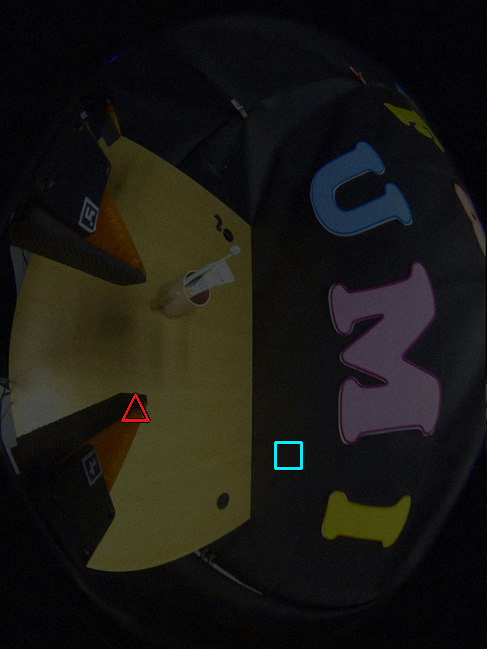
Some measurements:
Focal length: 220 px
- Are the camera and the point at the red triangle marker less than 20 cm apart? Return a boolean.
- True
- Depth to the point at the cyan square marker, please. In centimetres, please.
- 49.0 cm.
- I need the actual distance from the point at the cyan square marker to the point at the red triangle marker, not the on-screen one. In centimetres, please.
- 52.2 cm.
